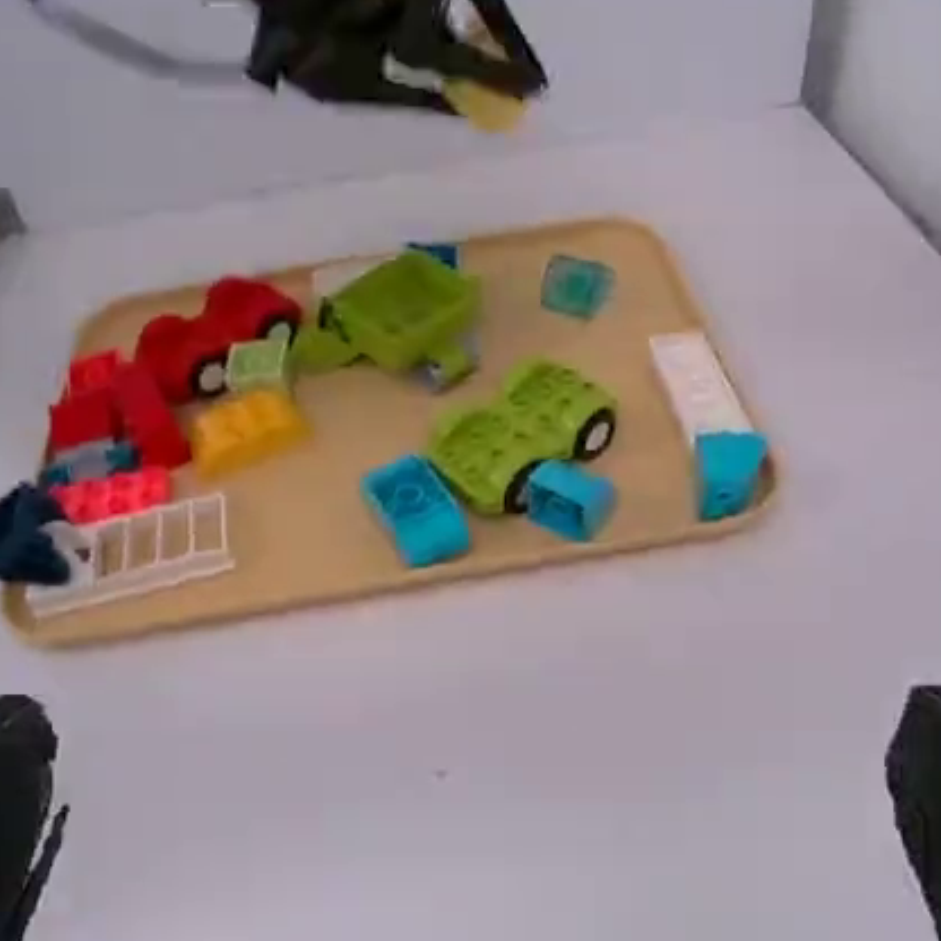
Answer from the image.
### Shove the block at column 415, row 507 away from the yellow-orange brick at column 254, row 426: does it go left or right in this picture?
right

### If this photo were rotated 90 degrees clockwise, would the block at column 415, row 507 end up below or above the yellow-orange brick at column 254, row 426?
below

